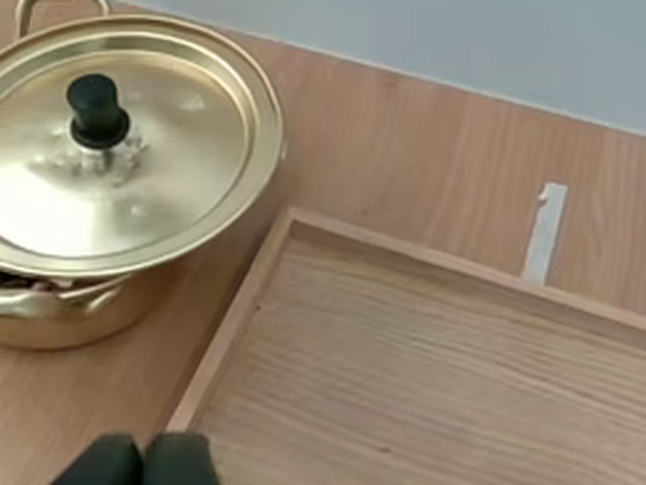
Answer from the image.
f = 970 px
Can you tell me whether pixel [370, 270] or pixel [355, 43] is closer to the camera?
Pixel [370, 270]

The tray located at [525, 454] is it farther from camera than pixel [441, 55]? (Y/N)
N

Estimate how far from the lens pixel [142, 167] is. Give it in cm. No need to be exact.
About 44 cm

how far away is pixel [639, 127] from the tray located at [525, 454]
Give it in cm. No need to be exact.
About 24 cm

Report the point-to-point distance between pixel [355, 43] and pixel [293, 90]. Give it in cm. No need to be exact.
About 5 cm

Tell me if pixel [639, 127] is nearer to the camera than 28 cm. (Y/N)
N

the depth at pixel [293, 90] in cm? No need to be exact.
About 59 cm

